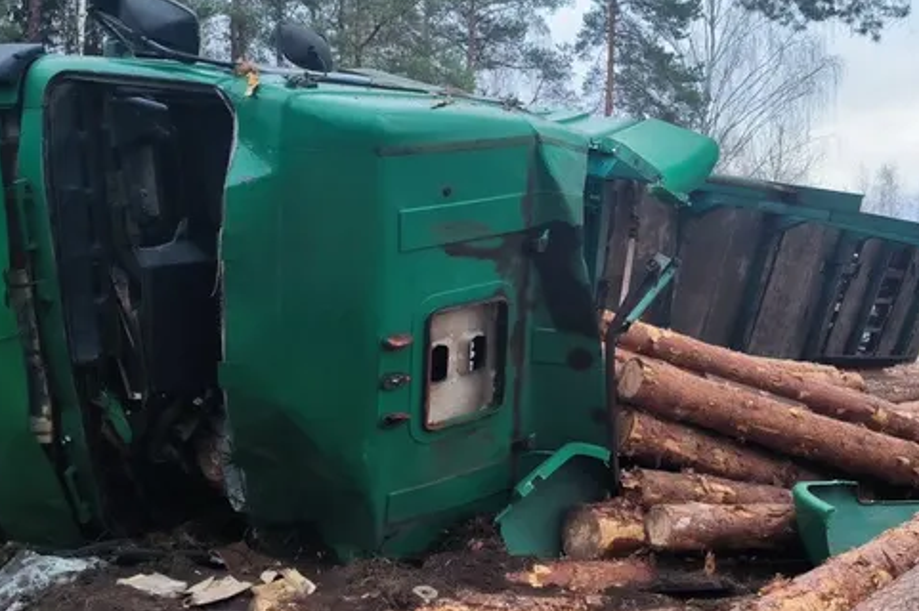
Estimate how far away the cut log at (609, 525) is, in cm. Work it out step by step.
Endpoints: (562, 530), (645, 530)
Physical size ~ 30.9 cm
Size in pixels = 645 - 562 = 83 px
Focal length ~ 1160 px
Distance from the camera = focal length * physical size / size in pixels = 1160 * 30.9 / 83 = 431.9 cm
